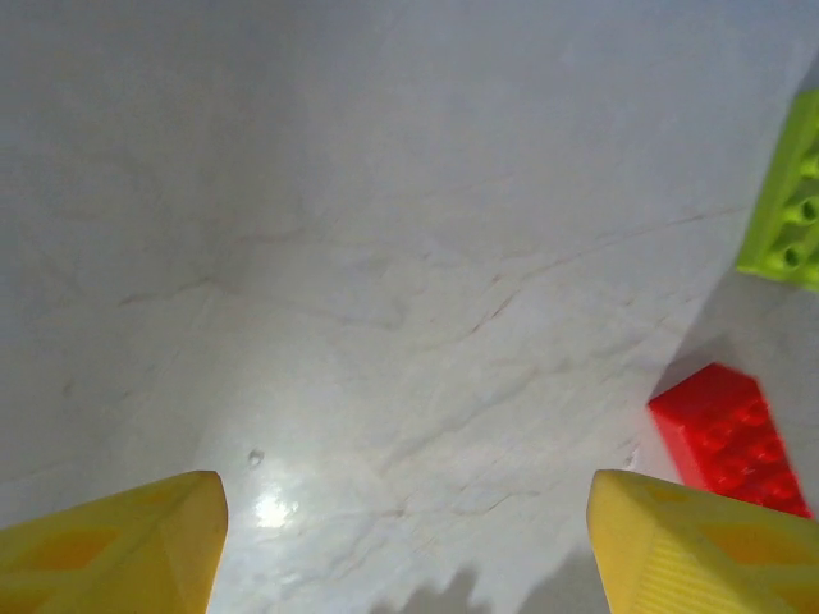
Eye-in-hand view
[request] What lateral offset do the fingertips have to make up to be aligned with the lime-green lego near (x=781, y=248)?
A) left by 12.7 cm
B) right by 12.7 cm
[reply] B
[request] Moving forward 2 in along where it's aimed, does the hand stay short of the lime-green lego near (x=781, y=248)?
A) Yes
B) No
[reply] A
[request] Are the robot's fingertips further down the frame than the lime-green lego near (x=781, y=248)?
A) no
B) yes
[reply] B
